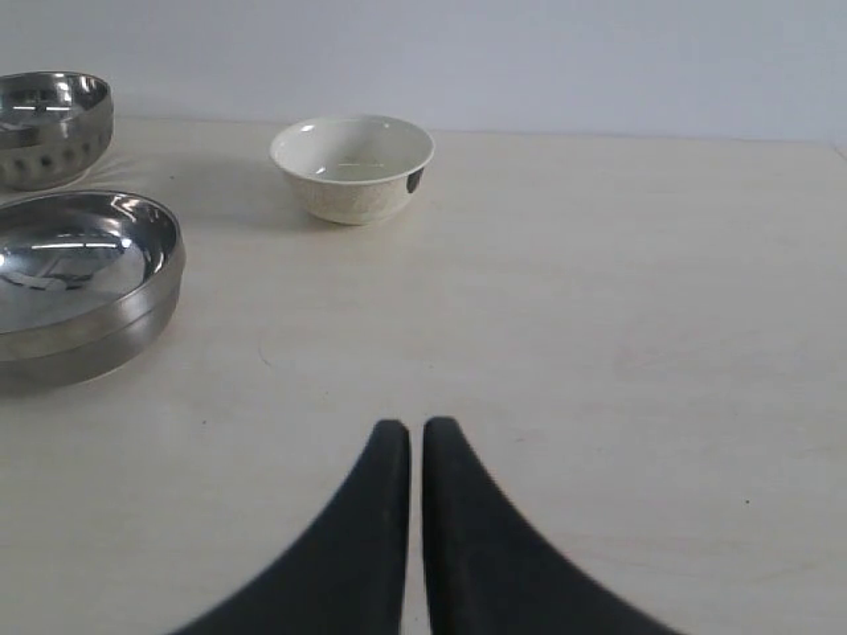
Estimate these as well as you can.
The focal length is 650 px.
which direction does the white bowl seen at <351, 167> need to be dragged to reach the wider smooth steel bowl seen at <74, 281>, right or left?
left

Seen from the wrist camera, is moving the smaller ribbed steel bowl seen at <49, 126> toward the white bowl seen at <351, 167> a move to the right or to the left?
right

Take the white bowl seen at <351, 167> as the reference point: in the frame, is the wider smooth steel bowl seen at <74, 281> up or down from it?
down

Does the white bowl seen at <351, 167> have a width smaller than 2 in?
No

